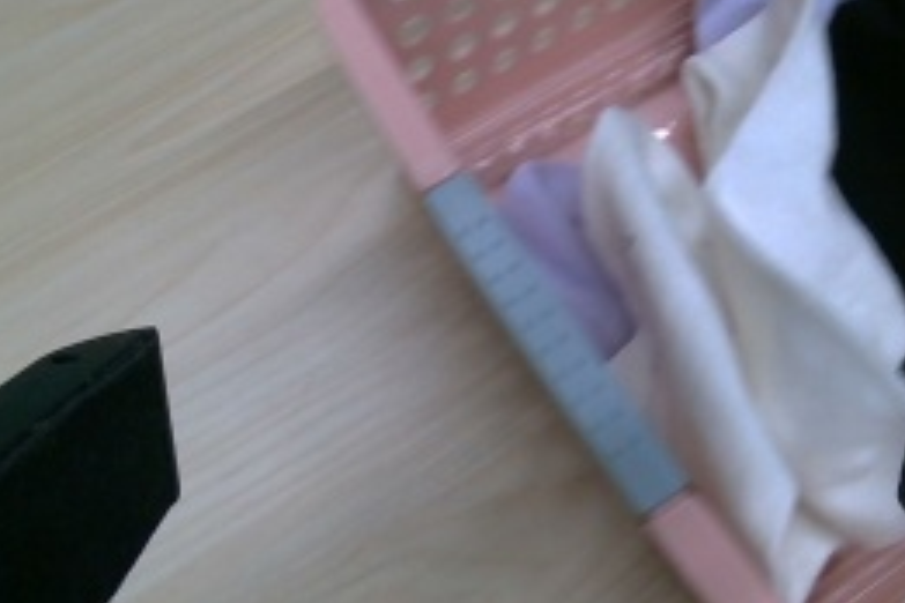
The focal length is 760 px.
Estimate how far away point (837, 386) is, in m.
0.196
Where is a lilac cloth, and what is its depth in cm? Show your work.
Location: (539, 206)
Edge pixels: (532, 165), (590, 336)
Apparent size = √((590 - 532)² + (336 - 165)²) = 181 px
Real size ≈ 5.6 cm
Distance from the camera = focal length × real size / apparent size = 760 × 5.6 / 181 = 23.5 cm
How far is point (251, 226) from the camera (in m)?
0.247
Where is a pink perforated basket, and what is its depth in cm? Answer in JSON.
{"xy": [497, 36], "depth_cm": 22.6}
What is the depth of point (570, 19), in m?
0.239
